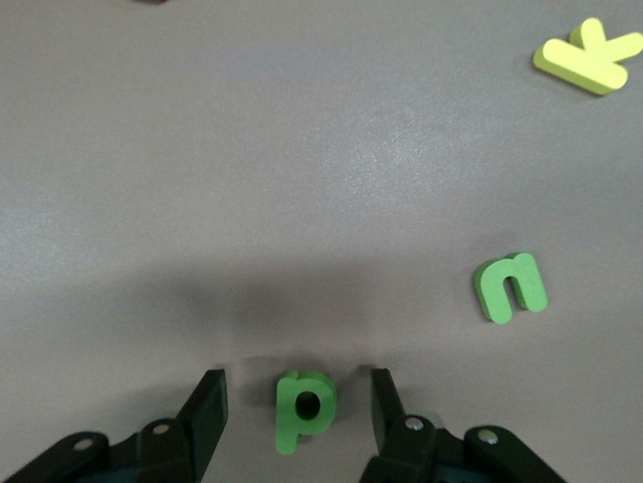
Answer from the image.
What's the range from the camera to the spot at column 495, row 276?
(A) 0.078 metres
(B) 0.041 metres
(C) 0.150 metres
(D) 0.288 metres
(C) 0.150 metres
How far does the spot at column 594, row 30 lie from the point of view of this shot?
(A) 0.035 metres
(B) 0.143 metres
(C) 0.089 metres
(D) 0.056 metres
(B) 0.143 metres
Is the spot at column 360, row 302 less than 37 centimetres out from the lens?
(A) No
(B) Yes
(B) Yes
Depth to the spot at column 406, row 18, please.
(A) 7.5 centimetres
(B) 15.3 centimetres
(B) 15.3 centimetres
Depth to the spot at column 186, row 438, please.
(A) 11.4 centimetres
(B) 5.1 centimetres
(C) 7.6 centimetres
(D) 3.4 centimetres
(A) 11.4 centimetres
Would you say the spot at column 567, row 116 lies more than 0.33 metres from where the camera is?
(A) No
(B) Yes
(A) No
